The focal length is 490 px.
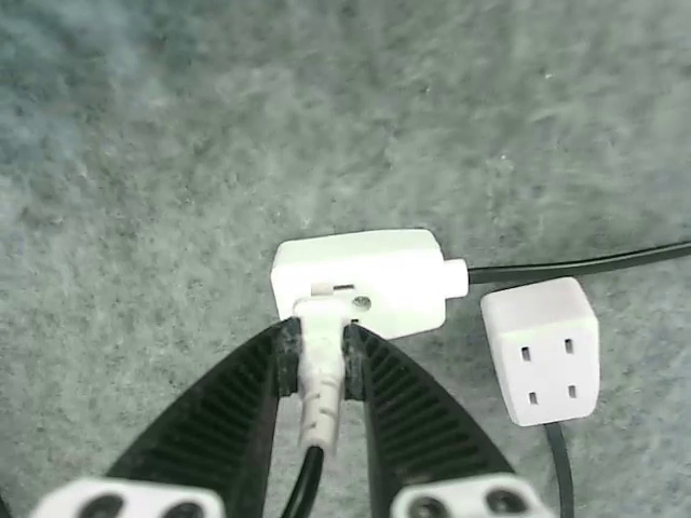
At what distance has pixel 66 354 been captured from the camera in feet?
0.571

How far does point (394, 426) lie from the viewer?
95 millimetres

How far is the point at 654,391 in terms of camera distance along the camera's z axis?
18.3 centimetres

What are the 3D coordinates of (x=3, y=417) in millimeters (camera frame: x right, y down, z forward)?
(-136, 61, 187)

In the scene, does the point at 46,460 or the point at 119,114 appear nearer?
the point at 119,114

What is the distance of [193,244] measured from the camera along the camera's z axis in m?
0.155

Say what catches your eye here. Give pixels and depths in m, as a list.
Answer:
- white outlet socket [361, 284]: 0.141 m
- white two-prong plug [320, 373]: 0.118 m

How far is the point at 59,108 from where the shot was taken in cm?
13.6

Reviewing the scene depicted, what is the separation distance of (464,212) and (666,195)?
61 mm

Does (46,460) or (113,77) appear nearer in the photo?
(113,77)

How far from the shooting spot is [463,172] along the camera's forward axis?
0.146m

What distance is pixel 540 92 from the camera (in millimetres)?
136

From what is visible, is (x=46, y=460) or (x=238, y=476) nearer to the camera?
(x=238, y=476)

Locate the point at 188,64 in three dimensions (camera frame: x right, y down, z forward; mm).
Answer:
(-45, -53, 132)

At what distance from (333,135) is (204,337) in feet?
0.276

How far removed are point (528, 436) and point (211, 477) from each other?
0.149 meters

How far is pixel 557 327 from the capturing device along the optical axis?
0.143 meters

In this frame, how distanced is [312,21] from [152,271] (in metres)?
0.092
